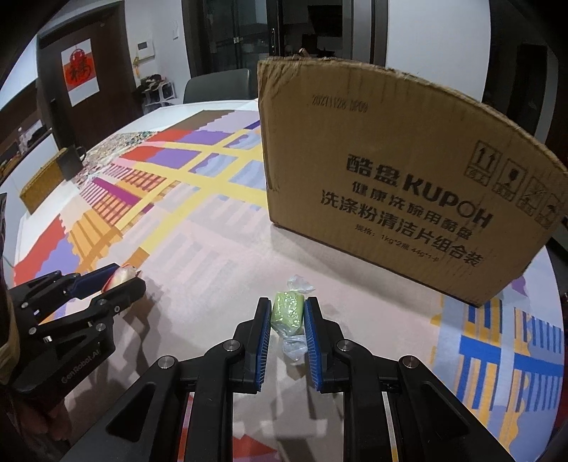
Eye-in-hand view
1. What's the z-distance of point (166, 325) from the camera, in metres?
Maybe 0.153 m.
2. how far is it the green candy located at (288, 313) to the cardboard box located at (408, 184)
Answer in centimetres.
Just about 10.2 cm.
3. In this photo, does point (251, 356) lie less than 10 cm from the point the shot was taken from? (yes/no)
yes
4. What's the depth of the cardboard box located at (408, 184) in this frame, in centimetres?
11.4 cm.
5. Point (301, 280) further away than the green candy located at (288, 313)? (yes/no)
yes
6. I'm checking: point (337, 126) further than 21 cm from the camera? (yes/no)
no
